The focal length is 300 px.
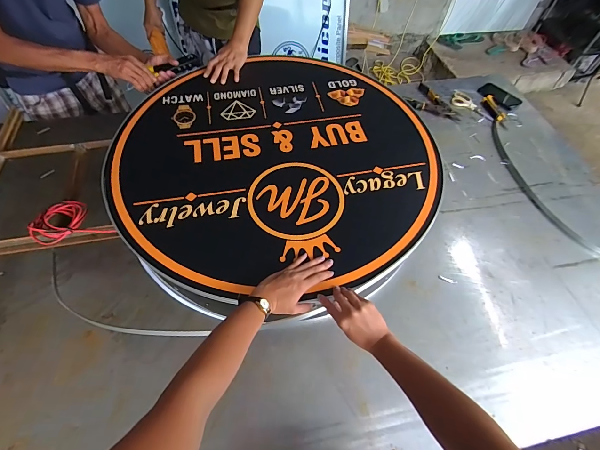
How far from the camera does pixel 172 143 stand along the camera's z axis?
84.2 centimetres

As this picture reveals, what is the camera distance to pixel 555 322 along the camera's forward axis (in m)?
0.792

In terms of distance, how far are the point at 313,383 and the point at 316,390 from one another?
0.015m

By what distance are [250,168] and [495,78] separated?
136.2cm

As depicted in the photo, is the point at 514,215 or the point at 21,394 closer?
the point at 21,394

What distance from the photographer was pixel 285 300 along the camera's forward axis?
0.581m

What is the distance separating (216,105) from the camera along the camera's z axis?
941 mm

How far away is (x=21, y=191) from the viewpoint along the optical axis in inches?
36.88

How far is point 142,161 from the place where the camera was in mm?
803

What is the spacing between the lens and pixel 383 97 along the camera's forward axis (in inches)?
39.92

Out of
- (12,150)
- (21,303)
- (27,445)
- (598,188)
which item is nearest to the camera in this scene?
(27,445)

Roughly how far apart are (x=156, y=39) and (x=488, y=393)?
1.822 m

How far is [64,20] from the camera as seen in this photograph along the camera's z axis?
39.20 inches

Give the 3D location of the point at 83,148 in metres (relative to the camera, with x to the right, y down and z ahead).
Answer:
(-0.653, -0.230, 0.916)

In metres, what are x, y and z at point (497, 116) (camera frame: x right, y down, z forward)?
(0.815, -0.448, 1.257)

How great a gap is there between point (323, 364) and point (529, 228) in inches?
30.29

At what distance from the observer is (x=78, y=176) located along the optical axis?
2.867 feet

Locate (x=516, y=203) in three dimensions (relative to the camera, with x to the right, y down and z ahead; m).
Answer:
(0.713, -0.071, 1.004)

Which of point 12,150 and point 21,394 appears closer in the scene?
point 21,394

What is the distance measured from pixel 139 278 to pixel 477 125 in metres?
1.323

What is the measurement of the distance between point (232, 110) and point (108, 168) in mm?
382

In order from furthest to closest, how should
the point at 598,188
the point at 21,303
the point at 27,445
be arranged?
the point at 598,188, the point at 21,303, the point at 27,445

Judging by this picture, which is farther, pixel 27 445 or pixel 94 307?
pixel 94 307
